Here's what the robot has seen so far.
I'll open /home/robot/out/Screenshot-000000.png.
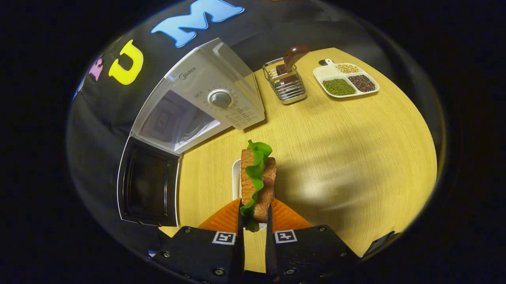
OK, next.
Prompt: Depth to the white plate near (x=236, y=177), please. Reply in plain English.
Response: The depth at the white plate near (x=236, y=177) is 0.238 m.

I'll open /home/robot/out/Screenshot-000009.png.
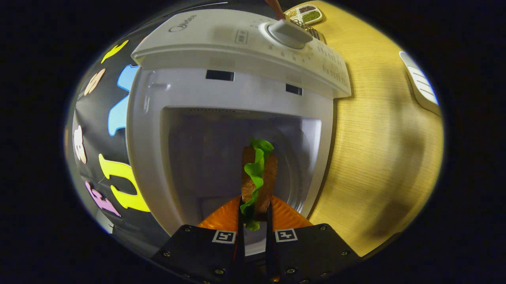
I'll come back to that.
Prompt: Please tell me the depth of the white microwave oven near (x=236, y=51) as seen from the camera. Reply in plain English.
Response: The white microwave oven near (x=236, y=51) has a depth from the camera of 0.058 m.

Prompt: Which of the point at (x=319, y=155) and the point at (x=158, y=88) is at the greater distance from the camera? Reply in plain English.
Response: Of the point at (x=319, y=155) and the point at (x=158, y=88), the one with the larger depth is the point at (x=319, y=155).

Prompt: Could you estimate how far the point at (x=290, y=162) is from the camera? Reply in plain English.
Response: In camera coordinates, the point at (x=290, y=162) has a depth of 0.182 m.

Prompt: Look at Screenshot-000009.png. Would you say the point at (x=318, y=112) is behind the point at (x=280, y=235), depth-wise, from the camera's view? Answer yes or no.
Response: yes

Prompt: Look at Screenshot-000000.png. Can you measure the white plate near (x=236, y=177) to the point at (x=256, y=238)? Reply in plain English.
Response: The segment joining the white plate near (x=236, y=177) and the point at (x=256, y=238) has a length of 0.158 m.

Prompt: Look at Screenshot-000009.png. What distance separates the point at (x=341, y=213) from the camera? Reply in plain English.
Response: The z-distance from the camera to the point at (x=341, y=213) is 0.143 m.

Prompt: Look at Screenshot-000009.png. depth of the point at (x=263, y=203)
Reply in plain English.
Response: The distance from the camera to the point at (x=263, y=203) is 0.104 m.

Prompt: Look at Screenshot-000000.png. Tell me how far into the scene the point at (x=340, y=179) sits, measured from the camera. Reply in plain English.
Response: The camera is separated from the point at (x=340, y=179) by 0.167 m.

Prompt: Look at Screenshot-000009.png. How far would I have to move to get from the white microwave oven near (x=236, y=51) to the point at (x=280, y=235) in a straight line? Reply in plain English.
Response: The point at (x=280, y=235) lies at a distance from the white microwave oven near (x=236, y=51) of about 0.133 m.

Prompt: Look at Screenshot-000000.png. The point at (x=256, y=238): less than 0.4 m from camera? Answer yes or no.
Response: yes

